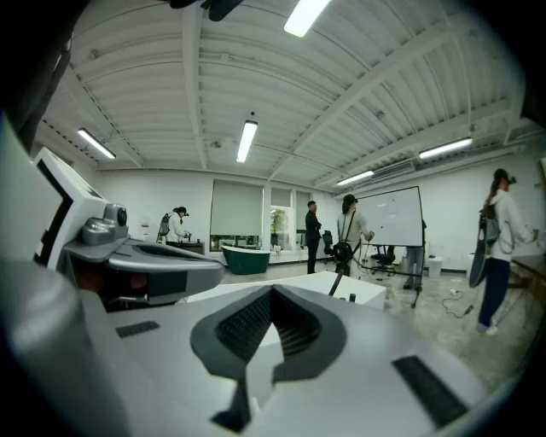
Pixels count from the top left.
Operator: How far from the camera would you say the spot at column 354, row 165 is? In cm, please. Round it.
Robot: 284 centimeters
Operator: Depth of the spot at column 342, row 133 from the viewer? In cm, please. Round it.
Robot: 198 centimeters
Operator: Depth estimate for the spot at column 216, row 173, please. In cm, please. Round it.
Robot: 335 centimeters
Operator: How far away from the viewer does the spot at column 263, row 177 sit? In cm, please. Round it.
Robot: 369 centimeters
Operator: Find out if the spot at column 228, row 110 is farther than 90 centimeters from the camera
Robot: Yes
